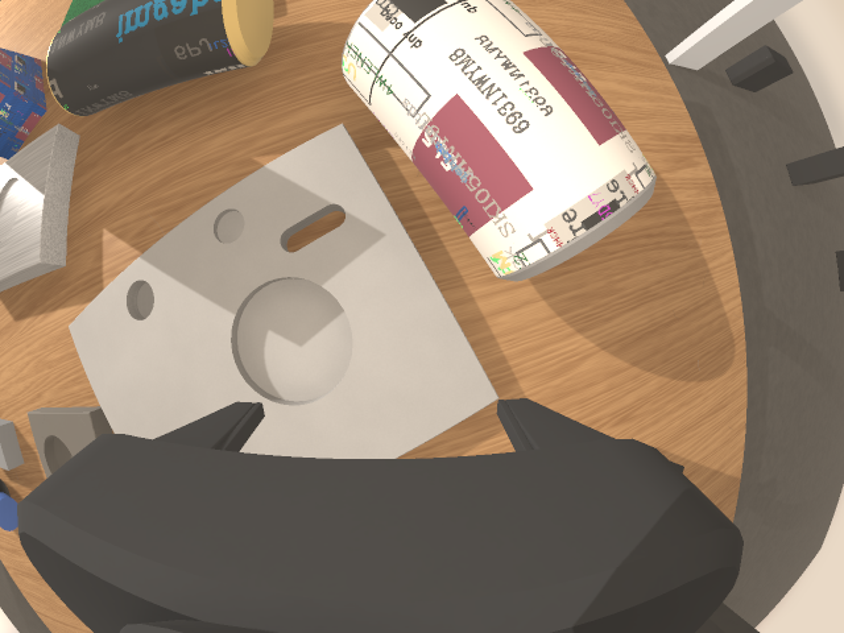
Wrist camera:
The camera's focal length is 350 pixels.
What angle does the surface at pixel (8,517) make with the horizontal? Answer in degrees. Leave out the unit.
90
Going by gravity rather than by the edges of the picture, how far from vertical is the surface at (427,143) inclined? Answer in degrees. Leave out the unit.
19
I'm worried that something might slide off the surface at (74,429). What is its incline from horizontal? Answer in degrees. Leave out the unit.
0
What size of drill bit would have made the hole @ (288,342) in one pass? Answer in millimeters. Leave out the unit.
53
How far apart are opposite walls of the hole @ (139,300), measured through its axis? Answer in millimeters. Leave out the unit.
19
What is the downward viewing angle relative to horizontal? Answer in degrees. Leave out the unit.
83
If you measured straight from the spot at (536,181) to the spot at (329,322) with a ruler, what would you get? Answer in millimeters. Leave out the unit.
99
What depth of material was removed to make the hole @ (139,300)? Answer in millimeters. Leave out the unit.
9
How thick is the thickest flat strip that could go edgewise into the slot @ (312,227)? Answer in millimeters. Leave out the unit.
11
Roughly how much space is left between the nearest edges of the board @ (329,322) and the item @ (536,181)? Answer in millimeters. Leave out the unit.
15
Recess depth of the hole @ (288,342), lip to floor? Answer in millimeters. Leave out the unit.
7
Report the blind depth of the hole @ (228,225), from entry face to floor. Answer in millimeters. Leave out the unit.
4
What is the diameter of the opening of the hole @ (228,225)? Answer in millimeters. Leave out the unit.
16
